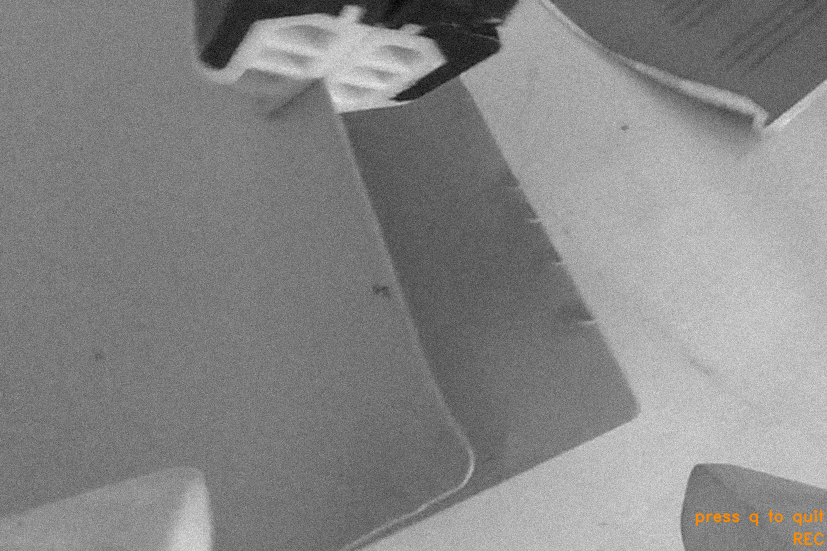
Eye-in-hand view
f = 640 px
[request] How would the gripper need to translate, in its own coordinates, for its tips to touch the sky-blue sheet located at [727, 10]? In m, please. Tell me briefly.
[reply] The fingertips need to go 0.128 m to the right, 0.051 m up and 0.237 m forward.
